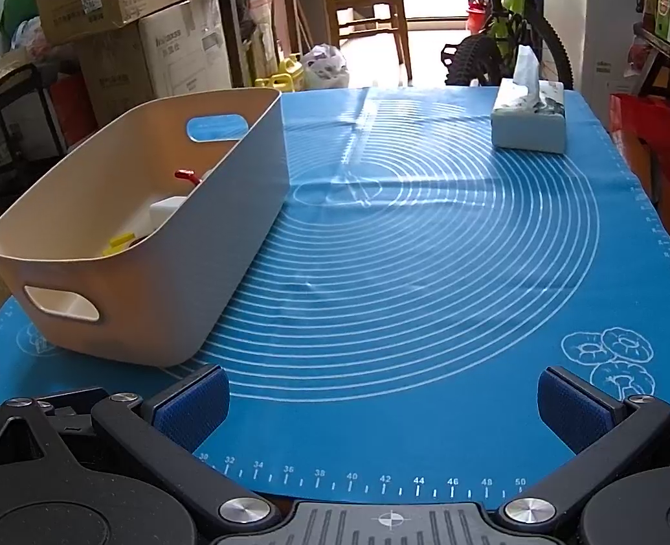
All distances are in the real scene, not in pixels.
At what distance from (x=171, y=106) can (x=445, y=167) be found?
32.1 centimetres

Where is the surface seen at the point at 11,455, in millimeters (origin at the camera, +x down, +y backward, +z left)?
(35, -75, 64)

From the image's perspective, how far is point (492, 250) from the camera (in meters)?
0.40

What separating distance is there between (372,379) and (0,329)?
1.272 ft

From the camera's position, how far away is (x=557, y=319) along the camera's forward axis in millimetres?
330

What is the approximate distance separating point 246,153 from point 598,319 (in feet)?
0.99

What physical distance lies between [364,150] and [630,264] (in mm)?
345

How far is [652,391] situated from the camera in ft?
0.87

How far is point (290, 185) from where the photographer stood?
0.54 meters

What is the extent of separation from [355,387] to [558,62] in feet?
4.90

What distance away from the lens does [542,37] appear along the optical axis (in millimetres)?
1356

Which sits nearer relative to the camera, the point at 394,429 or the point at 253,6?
the point at 394,429

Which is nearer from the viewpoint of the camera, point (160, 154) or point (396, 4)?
point (160, 154)

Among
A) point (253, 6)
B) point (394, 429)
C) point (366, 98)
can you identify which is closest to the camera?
point (394, 429)

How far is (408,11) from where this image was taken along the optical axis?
2.92m

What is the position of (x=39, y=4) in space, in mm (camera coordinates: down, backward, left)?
(-635, -889, 746)

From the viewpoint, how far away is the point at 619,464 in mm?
64

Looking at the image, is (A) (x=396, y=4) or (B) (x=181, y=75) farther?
(A) (x=396, y=4)

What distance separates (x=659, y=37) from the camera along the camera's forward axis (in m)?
0.94

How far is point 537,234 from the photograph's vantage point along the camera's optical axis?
0.41 meters

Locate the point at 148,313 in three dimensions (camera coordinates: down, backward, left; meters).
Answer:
(0.027, -0.303, 0.123)

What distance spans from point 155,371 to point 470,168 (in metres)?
0.38

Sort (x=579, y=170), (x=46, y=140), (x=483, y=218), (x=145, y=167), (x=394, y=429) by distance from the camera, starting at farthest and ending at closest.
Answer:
(x=46, y=140) → (x=145, y=167) → (x=579, y=170) → (x=483, y=218) → (x=394, y=429)
